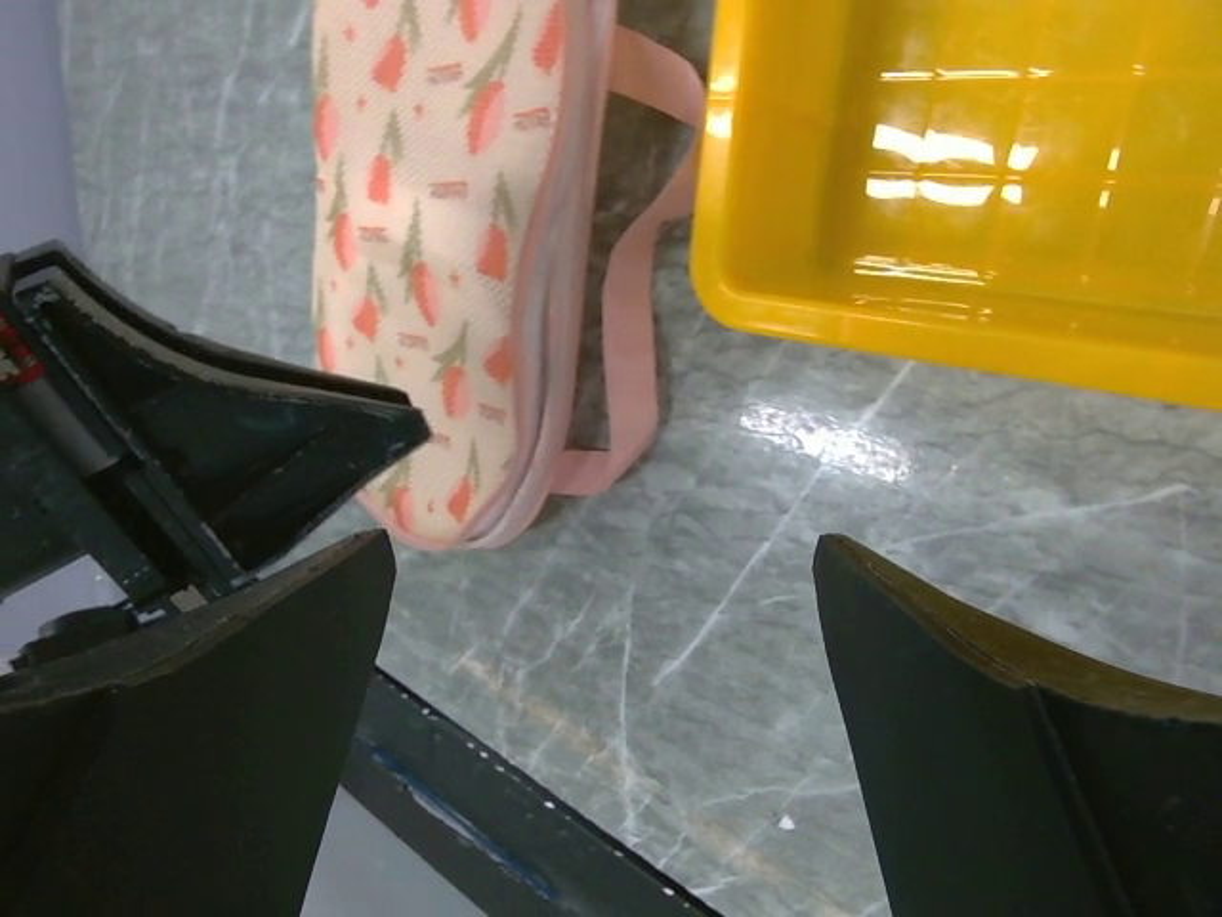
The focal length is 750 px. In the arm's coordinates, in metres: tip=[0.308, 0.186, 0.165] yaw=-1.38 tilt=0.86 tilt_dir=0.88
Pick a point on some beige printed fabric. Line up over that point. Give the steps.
Beige printed fabric: at (434, 90)
Going straight down, the gripper lands at: (870, 422)
Error right in the picture ≈ -0.179 m
Error up in the picture ≈ 0.125 m
Picture right, in the arm's axes = (cos(yaw), sin(yaw)) = (cos(-1.38), sin(-1.38)) = (0.190, -0.982)
Picture up, in the arm's axes = (-sin(yaw), cos(yaw)) = (0.982, 0.190)
Move = error right * picture right + error up * picture up = -0.179 * (0.190, -0.982) + 0.125 * (0.982, 0.190) = (0.089, 0.200) m
New position = tip + move = (0.308, 0.186) + (0.089, 0.200) = (0.397, 0.386) m
Length of the move = sqrt(0.089^2 + 0.200^2) = 0.219 m
Lined up to begin with (within 0.02 m)? 0.219 >= 0.02, so no
